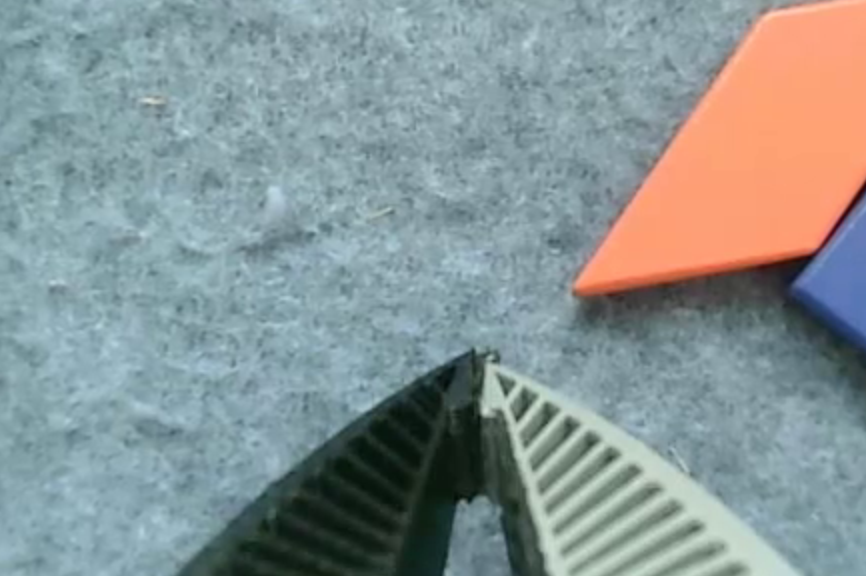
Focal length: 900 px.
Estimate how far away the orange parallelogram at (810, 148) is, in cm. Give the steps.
Physical span ≈ 2.5 cm
Edge pixels: (715, 80), (863, 186)
Span in the image = √((863 − 715)² + (186 − 80)²) = 182 px
Distance from the camera = focal length × physical span ÷ span in the image = 900 × 2.5 ÷ 182 = 12.4 cm
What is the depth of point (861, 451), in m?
0.129
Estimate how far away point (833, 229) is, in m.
0.125
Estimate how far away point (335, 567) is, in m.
0.090
